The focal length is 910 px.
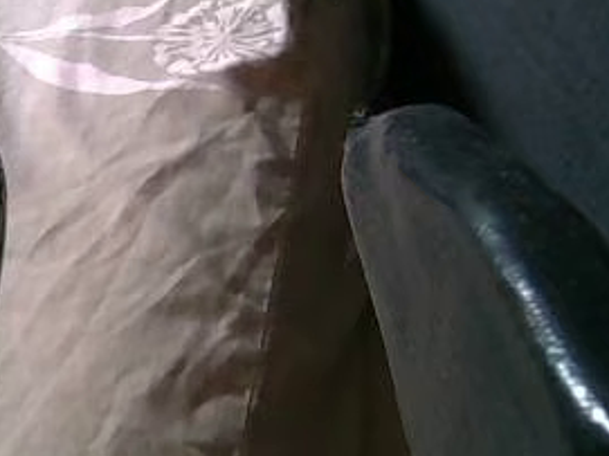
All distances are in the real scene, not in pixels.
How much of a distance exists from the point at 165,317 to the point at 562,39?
20.9cm

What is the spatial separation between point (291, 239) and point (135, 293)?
0.07 metres

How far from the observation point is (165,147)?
33.6 centimetres

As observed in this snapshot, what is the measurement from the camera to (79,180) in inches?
12.75

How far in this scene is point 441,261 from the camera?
80mm

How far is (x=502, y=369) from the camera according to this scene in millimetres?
69

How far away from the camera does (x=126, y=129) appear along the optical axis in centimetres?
34.5

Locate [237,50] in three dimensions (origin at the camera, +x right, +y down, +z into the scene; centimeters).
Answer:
(-2.9, -7.5, 37.6)

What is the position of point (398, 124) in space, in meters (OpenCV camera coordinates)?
(0.009, -0.011, 0.094)

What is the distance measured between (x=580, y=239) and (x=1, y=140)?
12.06 inches

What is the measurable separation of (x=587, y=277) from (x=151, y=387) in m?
0.21

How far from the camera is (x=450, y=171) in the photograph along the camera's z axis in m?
0.08

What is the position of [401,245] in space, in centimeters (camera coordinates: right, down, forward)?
(0.9, 0.2, 9.0)

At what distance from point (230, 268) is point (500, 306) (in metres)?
0.24

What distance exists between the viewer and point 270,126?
0.36 metres

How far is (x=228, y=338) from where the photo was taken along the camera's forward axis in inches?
11.38

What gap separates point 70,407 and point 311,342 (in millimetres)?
100

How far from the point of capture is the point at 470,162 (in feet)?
0.26
